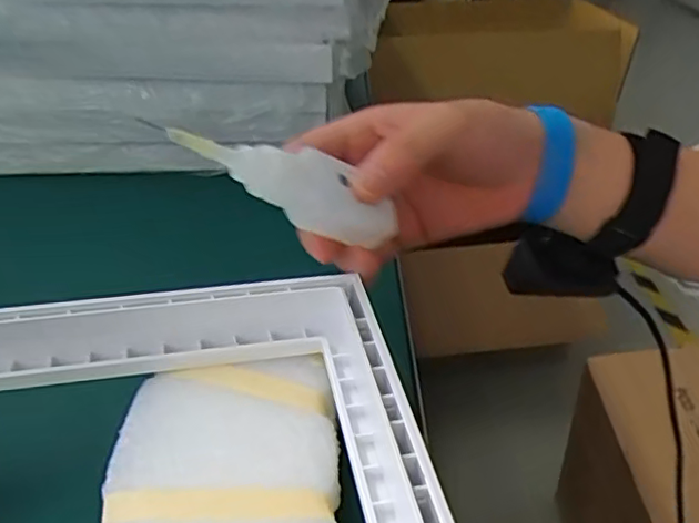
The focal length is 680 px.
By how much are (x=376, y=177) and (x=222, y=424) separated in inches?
4.73

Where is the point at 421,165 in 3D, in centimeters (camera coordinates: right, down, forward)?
(3.2, -4.3, 29.9)

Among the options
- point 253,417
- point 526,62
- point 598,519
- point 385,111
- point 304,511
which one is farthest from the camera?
point 526,62

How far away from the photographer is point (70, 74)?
1.552 ft

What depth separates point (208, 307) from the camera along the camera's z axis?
283 millimetres

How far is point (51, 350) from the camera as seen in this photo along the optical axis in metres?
0.278

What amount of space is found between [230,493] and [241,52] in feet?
1.060

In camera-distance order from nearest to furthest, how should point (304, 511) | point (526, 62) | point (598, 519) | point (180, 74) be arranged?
point (304, 511), point (180, 74), point (598, 519), point (526, 62)

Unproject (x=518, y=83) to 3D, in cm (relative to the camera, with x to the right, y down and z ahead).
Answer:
(29.7, -31.2, 118.3)

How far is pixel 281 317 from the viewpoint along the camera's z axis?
0.291 m

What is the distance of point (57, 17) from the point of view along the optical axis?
17.44 inches

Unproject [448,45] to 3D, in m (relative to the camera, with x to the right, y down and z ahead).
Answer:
(0.160, -0.348, 1.089)

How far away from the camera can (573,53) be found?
1.183 m

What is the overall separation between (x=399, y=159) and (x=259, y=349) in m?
0.102

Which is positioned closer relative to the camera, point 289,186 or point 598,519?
point 289,186

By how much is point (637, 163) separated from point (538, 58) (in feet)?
2.818

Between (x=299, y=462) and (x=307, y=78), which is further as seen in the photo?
(x=307, y=78)

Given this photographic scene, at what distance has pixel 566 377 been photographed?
140.8 centimetres

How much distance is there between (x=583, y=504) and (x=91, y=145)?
2.622 feet

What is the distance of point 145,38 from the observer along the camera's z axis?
0.452m

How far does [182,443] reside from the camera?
250 mm

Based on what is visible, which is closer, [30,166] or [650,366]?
[30,166]

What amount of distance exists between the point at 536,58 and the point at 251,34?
0.831 m
